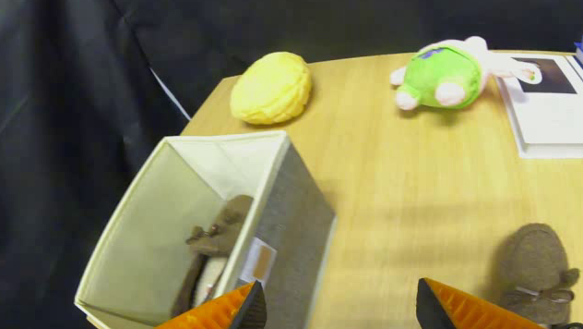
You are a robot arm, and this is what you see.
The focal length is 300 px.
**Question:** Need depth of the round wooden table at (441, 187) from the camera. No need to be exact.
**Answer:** 37 cm

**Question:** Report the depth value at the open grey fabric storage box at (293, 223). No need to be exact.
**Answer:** 28 cm

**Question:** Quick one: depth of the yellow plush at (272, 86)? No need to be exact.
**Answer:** 53 cm

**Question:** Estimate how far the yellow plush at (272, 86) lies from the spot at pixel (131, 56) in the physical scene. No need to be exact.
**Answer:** 67 cm

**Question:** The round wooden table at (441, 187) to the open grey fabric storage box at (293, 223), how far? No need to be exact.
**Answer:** 22 cm

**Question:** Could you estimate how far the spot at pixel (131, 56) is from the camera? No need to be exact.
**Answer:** 86 cm

